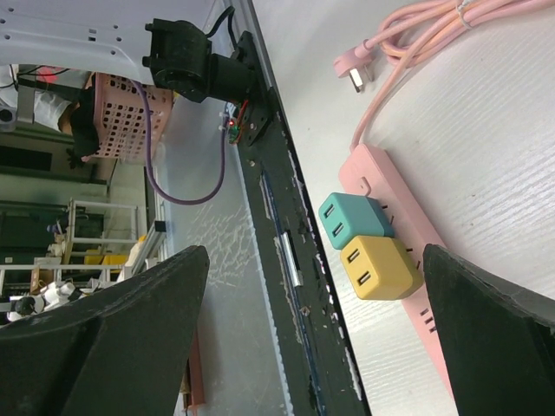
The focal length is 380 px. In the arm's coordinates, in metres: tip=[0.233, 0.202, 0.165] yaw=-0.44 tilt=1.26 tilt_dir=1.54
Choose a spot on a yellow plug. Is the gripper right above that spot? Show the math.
Yellow plug: pixel (381, 270)
Spot straight below the gripper: (504, 260)
Gap right in the image ≈ -0.047 m
Gap up in the image ≈ -0.007 m
Image right, in the arm's axes = (cos(yaw), sin(yaw)) = (cos(-0.44), sin(-0.44)) = (0.905, -0.426)
Image up, in the arm's axes = (-sin(yaw), cos(yaw)) = (0.426, 0.905)
Move = gap right * image right + gap up * image up = -0.047 * (0.905, -0.426) + (-0.007) * (0.426, 0.905) = (-0.046, 0.014) m
New position = tip + move = (0.233, 0.202) + (-0.046, 0.014) = (0.187, 0.216) m
Length of the move = sqrt((-0.046)^2 + 0.014^2) = 0.048 m
Lined up (within 0.02 m)? 0.048 >= 0.02, so no
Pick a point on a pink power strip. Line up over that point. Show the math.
Pink power strip: pixel (371, 178)
Spot straight below the gripper: (504, 260)
Gap right in the image ≈ -0.093 m
Gap up in the image ≈ 0.070 m
Image right, in the arm's axes = (cos(yaw), sin(yaw)) = (cos(-0.44), sin(-0.44)) = (0.905, -0.426)
Image up, in the arm's axes = (-sin(yaw), cos(yaw)) = (0.426, 0.905)
Move = gap right * image right + gap up * image up = -0.093 * (0.905, -0.426) + 0.070 * (0.426, 0.905) = (-0.054, 0.103) m
New position = tip + move = (0.233, 0.202) + (-0.054, 0.103) = (0.179, 0.305) m
Length of the move = sqrt((-0.054)^2 + 0.103^2) = 0.116 m
Lined up before the move (within 0.02 m)? 0.116 >= 0.02, so no
